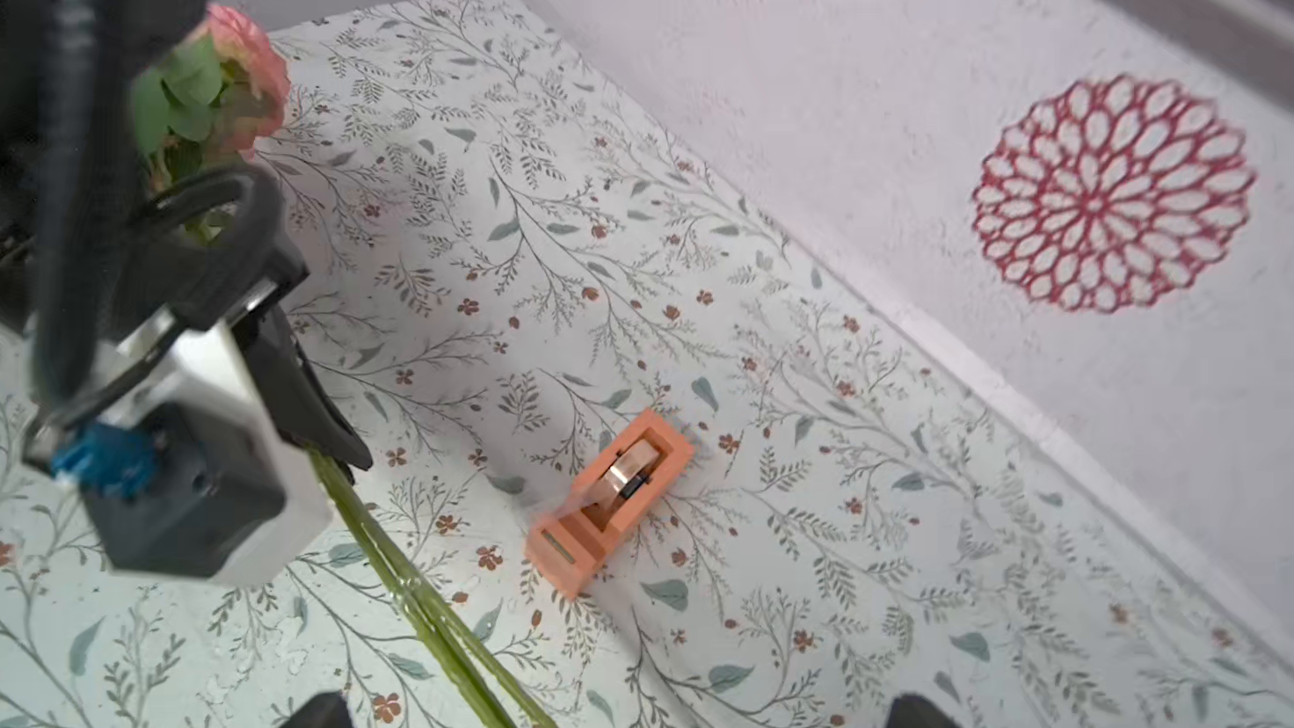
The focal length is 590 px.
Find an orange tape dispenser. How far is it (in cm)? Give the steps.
Position in the image: (630, 475)
Edge pixels: (577, 476), (635, 525)
Apparent span = √((635 - 577)² + (525 - 476)²) = 76 px
Physical span ≈ 4.6 cm
Depth = focal length × physical span / apparent span = 590 × 4.6 / 76 = 35.7 cm
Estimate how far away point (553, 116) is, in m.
0.645
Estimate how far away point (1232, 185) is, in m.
0.404
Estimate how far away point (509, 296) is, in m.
0.505
